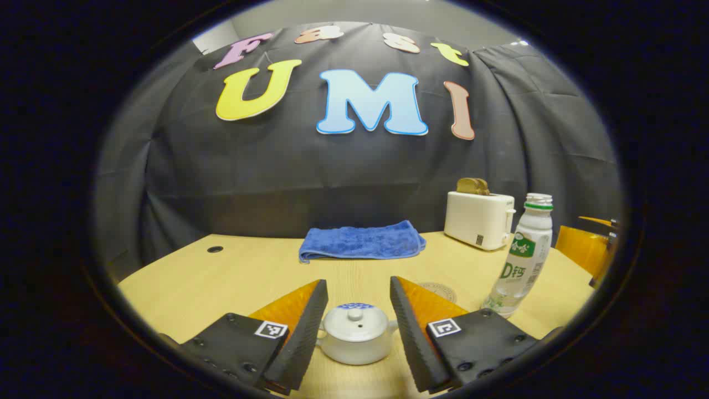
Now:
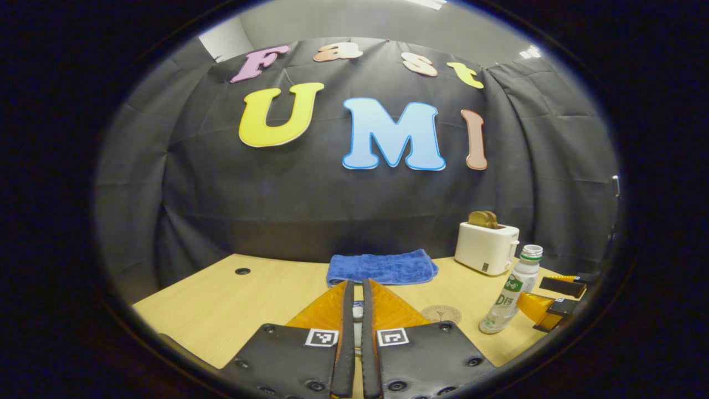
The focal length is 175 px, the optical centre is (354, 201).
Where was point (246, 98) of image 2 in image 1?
[226, 80]
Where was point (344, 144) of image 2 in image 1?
[319, 112]
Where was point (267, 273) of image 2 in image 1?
[239, 250]
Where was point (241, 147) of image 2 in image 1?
[218, 124]
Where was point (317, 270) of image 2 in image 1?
[292, 245]
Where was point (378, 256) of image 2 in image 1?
[358, 229]
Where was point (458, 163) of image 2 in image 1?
[443, 131]
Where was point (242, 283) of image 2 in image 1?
[213, 261]
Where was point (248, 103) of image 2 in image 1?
[227, 83]
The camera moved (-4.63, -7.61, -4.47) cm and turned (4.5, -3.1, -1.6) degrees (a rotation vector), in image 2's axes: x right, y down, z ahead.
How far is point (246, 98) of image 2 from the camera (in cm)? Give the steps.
Same point in image 1: (226, 80)
Lens distortion: too large to triangulate
Depth by eye: about 54.3 cm
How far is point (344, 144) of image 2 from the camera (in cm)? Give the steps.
Same point in image 1: (319, 112)
Lens distortion: too large to triangulate
Depth by eye: about 59.7 cm
